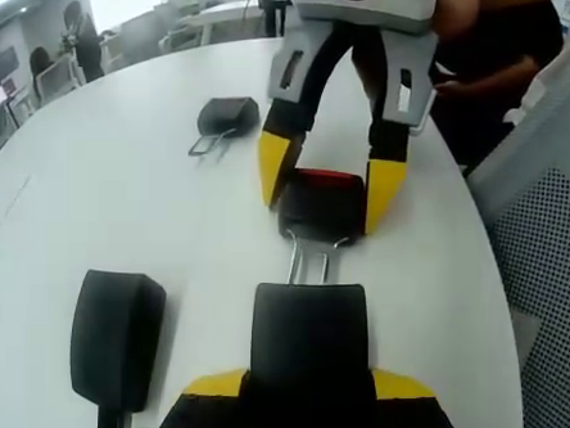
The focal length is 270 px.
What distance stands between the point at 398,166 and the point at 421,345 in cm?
10.0

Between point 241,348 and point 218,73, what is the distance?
393 millimetres

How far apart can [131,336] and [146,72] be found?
55.8 cm

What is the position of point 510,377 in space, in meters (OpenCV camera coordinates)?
(0.129, 0.091, 0.094)

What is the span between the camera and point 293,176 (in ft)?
0.556

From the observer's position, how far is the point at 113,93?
0.419 m

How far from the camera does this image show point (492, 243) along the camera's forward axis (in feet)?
0.569

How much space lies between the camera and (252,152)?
22.9 cm

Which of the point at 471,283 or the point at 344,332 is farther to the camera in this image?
the point at 471,283

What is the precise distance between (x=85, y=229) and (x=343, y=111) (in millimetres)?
274

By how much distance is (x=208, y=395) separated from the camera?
80 millimetres

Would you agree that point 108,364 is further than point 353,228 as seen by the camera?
No

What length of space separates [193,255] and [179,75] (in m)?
0.386

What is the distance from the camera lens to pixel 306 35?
0.144 meters

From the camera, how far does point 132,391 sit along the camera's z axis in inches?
3.89

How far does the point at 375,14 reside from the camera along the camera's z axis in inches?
4.52

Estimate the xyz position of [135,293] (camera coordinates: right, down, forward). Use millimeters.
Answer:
(-78, 39, 121)

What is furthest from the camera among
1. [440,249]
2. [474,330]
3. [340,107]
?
[340,107]

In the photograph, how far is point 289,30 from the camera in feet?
0.482

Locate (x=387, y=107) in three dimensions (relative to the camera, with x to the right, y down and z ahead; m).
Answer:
(0.056, -0.062, 0.138)

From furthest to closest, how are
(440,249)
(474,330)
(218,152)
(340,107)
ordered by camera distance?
(340,107) > (218,152) > (440,249) > (474,330)

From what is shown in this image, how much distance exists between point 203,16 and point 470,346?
7.452ft

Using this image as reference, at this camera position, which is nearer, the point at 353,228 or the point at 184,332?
the point at 184,332
